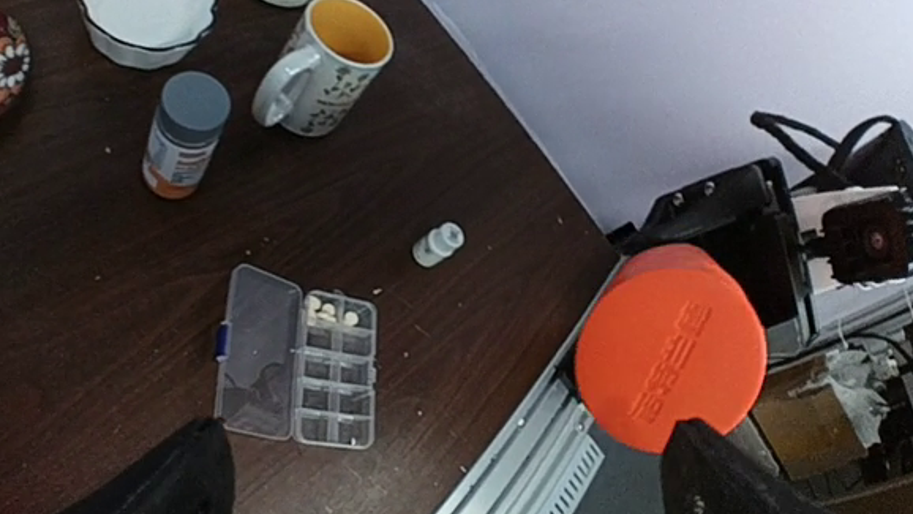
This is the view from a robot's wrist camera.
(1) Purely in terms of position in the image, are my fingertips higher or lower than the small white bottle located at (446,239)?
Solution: lower
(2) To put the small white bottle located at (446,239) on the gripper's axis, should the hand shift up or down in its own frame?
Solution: down
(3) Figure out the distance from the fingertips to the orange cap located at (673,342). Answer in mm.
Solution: 66
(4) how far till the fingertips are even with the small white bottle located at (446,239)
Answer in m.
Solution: 0.368
